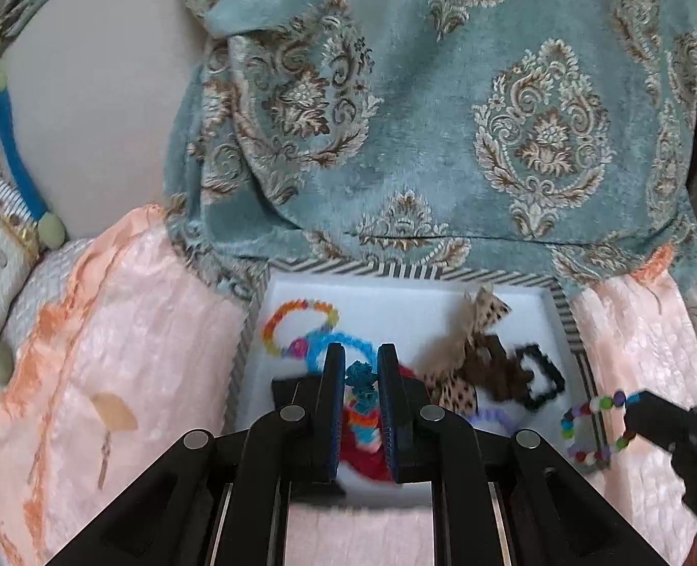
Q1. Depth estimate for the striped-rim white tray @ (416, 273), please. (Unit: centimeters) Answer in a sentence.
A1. The camera is separated from the striped-rim white tray @ (416, 273) by 32.3 cm.

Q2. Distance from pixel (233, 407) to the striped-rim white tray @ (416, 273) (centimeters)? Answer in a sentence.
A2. The segment joining the striped-rim white tray @ (416, 273) and pixel (233, 407) has a length of 22.0 cm.

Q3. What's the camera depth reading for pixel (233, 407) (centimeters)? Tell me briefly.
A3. Judging by eye, pixel (233, 407) is 22.9 cm from the camera.

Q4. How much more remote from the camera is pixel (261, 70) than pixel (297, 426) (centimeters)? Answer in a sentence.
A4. The depth gap between pixel (297, 426) and the farther pixel (261, 70) is 17.8 cm.

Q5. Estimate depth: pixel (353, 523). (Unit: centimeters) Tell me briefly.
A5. The range from the camera to pixel (353, 523) is 19.0 cm.

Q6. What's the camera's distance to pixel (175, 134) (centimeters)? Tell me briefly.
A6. The depth of pixel (175, 134) is 29.1 cm.

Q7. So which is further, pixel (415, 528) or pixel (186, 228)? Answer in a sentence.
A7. In this photo, of pixel (415, 528) and pixel (186, 228), the more distant one is pixel (186, 228).

